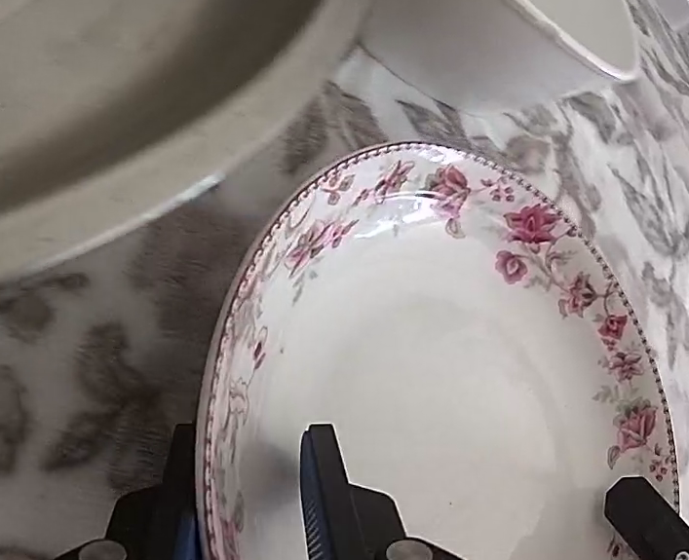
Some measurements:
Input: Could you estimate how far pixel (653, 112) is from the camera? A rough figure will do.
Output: 33 cm
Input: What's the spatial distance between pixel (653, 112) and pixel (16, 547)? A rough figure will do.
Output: 39 cm
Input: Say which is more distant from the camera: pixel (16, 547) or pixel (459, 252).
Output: pixel (459, 252)
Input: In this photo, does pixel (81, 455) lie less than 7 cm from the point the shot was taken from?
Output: no
